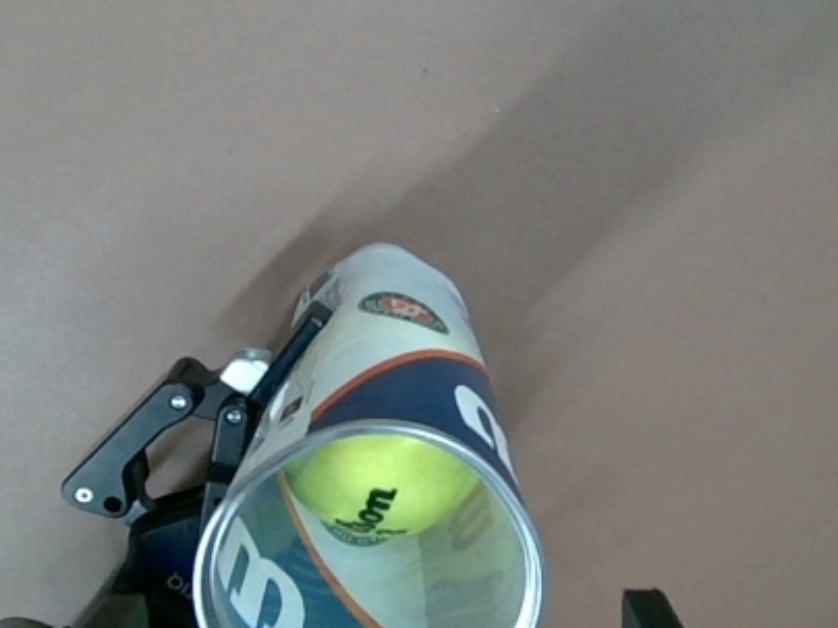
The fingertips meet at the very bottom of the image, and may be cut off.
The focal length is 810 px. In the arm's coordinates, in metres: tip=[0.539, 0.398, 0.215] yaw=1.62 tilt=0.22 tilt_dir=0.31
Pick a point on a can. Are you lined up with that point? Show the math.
Can: pixel (395, 415)
Where the gripper would land: (385, 465)
Offset right in the picture ≈ 0.003 m
Offset up in the picture ≈ 0.029 m
Picture right, in the arm's axes = (cos(yaw), sin(yaw)) = (cos(1.62), sin(1.62)) = (-0.049, 0.999)
Picture up, in the arm's axes = (-sin(yaw), cos(yaw)) = (-0.999, -0.049)
Move = offset right × picture right + offset up × picture up = 0.003 × (-0.049, 0.999) + 0.029 × (-0.999, -0.049) = (-0.029, 0.002) m
Target = tip + move = (0.539, 0.398) + (-0.029, 0.002) = (0.510, 0.400) m
Length of the move = √((-0.029)² + 0.002²) = 0.029 m
Lined up (within 0.02 m)? 0.029 ≥ 0.02, so no
